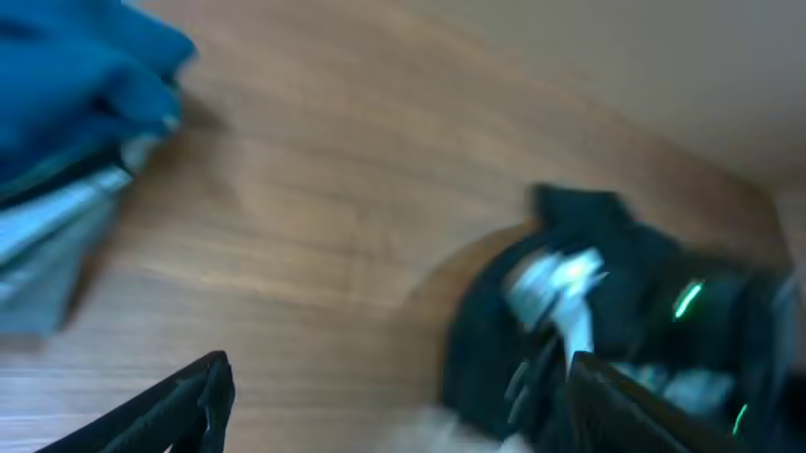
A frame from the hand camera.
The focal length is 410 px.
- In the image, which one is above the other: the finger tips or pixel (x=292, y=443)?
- the finger tips
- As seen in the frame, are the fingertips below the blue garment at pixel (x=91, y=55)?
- yes
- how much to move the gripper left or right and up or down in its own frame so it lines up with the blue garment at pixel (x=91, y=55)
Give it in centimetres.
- left by 14.2 centimeters, up by 6.1 centimeters
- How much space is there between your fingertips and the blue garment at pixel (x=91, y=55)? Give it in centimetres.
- 20.2 centimeters
